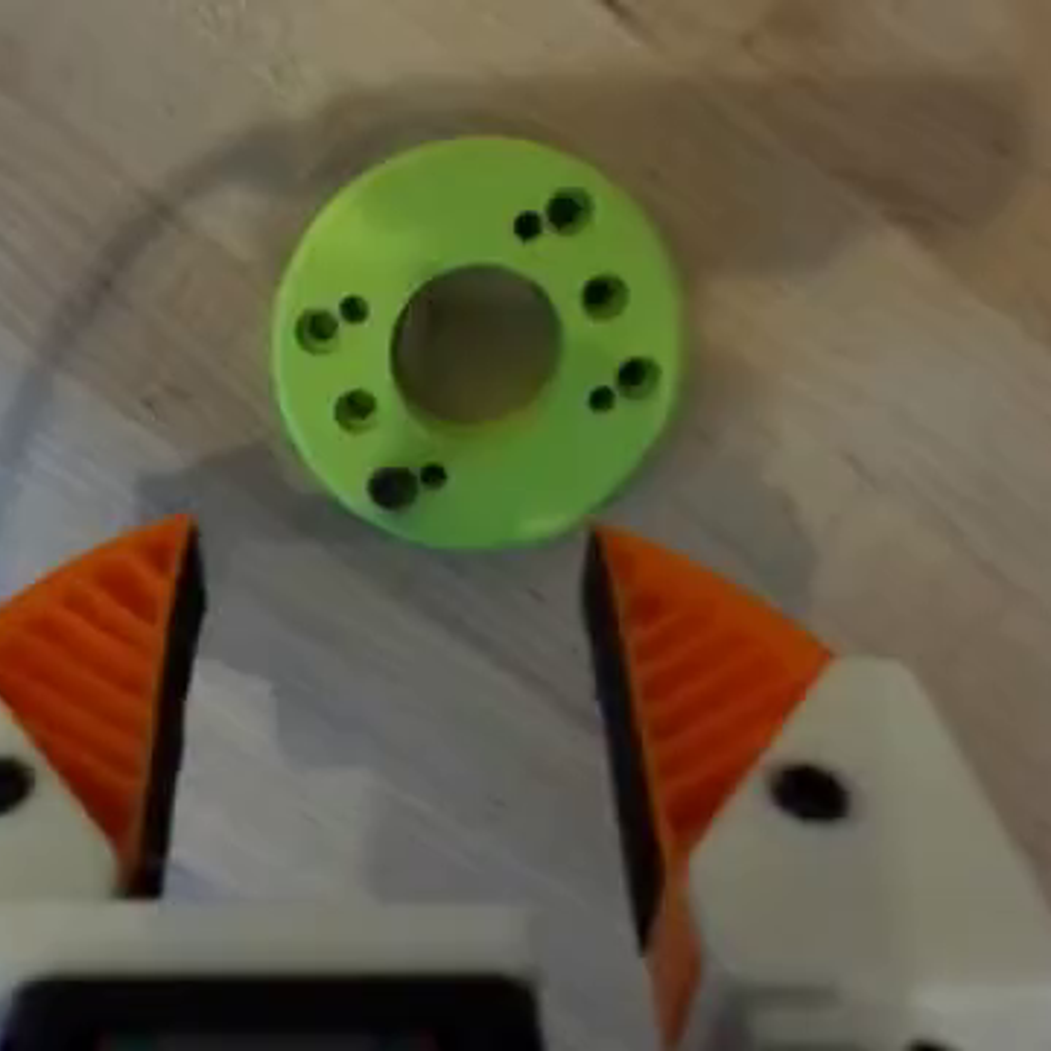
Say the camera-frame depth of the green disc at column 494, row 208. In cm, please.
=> 21.6
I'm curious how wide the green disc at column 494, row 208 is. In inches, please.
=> 3.4
